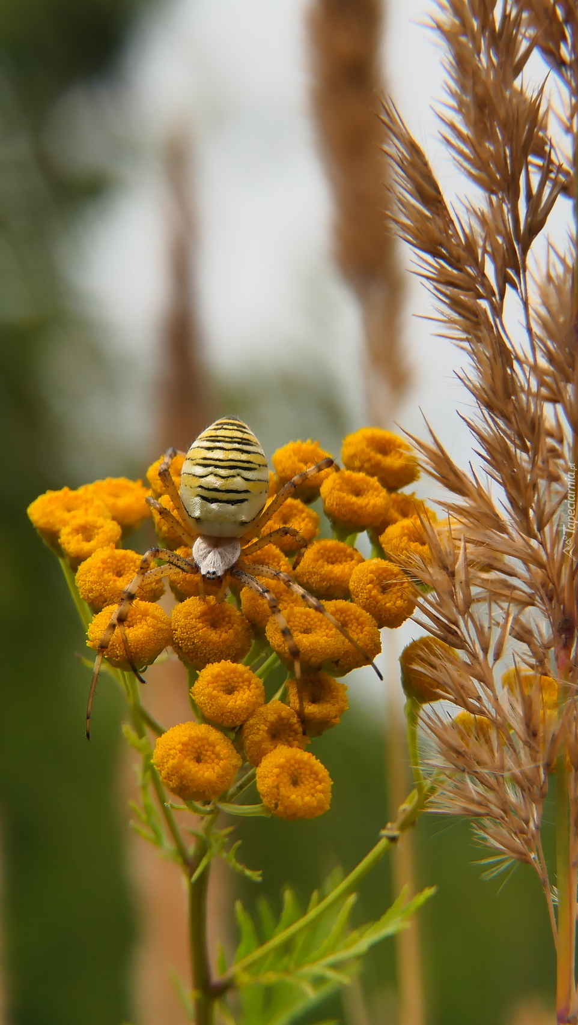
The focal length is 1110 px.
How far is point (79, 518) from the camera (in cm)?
11.9
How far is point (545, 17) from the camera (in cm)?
9.1
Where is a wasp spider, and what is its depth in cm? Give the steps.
Location: (222, 530)
Endpoints: (86, 733), (249, 429)
Apparent size = √((249 − 86)² + (733 − 429)²) = 345 px
True size ≈ 3.8 cm
Distance from the camera = focal length × true size / apparent size = 1110 × 3.8 / 345 = 12.2 cm
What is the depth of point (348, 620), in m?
0.109
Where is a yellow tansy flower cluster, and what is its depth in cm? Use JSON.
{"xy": [113, 577], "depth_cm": 11.4}
